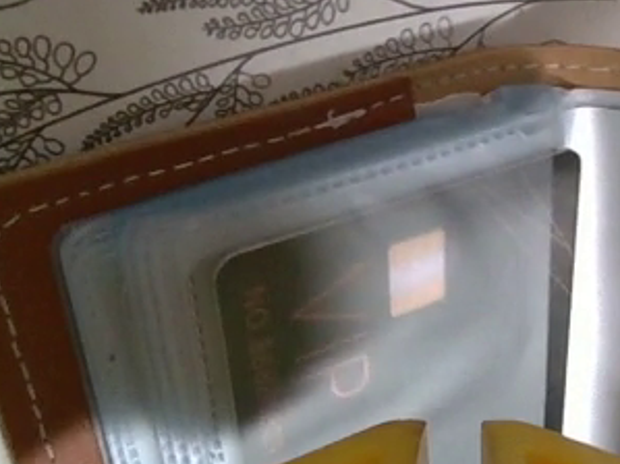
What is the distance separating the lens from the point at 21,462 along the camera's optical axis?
10.0cm

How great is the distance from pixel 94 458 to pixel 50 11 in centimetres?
5.2

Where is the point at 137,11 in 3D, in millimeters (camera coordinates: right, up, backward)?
(-18, 24, -90)

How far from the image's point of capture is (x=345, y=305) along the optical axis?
0.337ft

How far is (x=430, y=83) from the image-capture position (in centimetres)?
11.0

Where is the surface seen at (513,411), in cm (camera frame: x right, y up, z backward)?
(3.2, -2.9, -12.8)

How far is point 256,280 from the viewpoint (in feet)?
0.315

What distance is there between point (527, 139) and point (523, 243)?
0.016 metres

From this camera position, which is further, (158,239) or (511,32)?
(511,32)

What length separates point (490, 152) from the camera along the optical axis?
104mm

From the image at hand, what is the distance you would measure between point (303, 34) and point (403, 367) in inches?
1.84

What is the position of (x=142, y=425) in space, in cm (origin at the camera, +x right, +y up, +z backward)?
(-1.9, -2.2, -10.1)

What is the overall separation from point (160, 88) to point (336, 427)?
50 mm

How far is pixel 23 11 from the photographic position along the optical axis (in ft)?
0.279

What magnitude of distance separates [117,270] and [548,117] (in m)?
0.059

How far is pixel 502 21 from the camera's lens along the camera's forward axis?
115 mm

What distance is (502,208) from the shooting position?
10.9cm

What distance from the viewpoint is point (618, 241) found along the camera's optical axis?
12.0 centimetres

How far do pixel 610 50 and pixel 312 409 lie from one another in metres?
0.065
